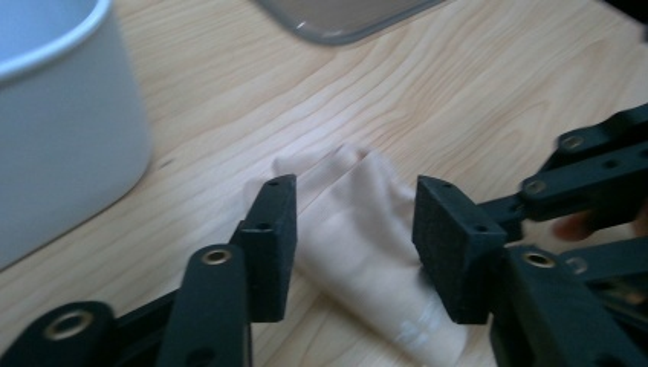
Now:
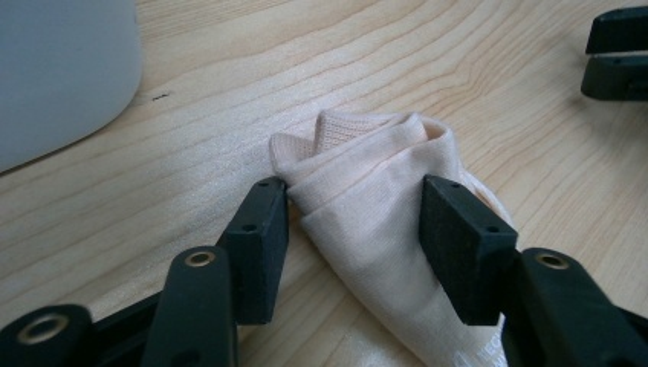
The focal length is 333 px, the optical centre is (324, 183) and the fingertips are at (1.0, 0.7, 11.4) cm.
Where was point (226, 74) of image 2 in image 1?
[213, 139]
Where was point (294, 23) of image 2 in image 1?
[261, 93]
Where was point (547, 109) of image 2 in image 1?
[479, 124]
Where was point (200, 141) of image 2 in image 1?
[198, 192]
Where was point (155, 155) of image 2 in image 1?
[165, 208]
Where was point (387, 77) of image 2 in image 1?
[339, 121]
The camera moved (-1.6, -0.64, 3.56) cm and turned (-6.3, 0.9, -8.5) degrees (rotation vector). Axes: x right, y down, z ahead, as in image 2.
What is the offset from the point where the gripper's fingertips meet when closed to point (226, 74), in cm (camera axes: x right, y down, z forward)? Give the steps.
Same point in image 1: (213, 139)
Lens distortion: small
Without the rotation = (213, 139) rotated by (6.3, -0.9, 8.5) degrees = (215, 84)
Shift in x = 215 - 226 = -11 px
Pixels from centre = 215 - 324 = -109 px
Depth = (focal length · move right - pixels from centre · move ahead) / shift = (333 · (-1.6) - (-109) · 3.56) / (-11) = (-532.8 - (-388.04)) / (-11) = -144.76 / (-11) = 13.2 cm
Right of the camera = (x - centre x) · depth / focal length = (226 - 324) · 13.2 / 333 = -3.9 cm
Down from the camera = (y - centre y) · depth / focal length = (74 - 183) · 13.2 / 333 = -4.3 cm
Offset = (right, down, depth) - fingertips = (-3.9, -4.3, 13.2) - (1.0, 0.7, 11.4) = (-4.9, -5.0, 1.8) cm
If I closed now, would that point be between the fingertips? no
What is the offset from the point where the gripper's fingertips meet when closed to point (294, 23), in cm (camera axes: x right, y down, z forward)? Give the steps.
Same point in image 1: (261, 93)
Lens distortion: small
Without the rotation = (261, 93) rotated by (6.3, -0.9, 8.5) degrees = (270, 43)
Shift in x = 270 - 294 = -24 px
Pixels from centre = 270 - 324 = -54 px
Depth = (focal length · move right - pixels from centre · move ahead) / shift = (333 · (-1.6) - (-54) · 3.56) / (-24) = (-532.8 - (-192.24)) / (-24) = -340.56 / (-24) = 14.2 cm
Right of the camera = (x - centre x) · depth / focal length = (294 - 324) · 14.2 / 333 = -1.3 cm
Down from the camera = (y - centre y) · depth / focal length = (23 - 183) · 14.2 / 333 = -6.8 cm
Offset = (right, down, depth) - fingertips = (-1.3, -6.8, 14.2) - (1.0, 0.7, 11.4) = (-2.3, -7.5, 2.8) cm
If I closed now, would that point be between the fingertips? no
